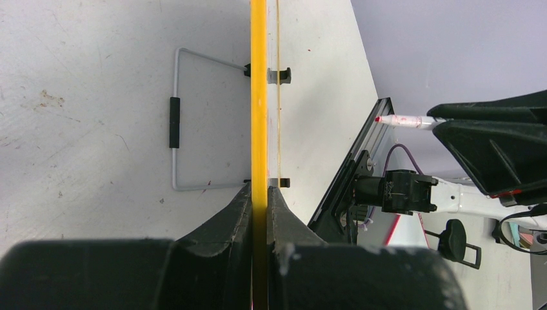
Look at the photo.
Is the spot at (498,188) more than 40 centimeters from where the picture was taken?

No.

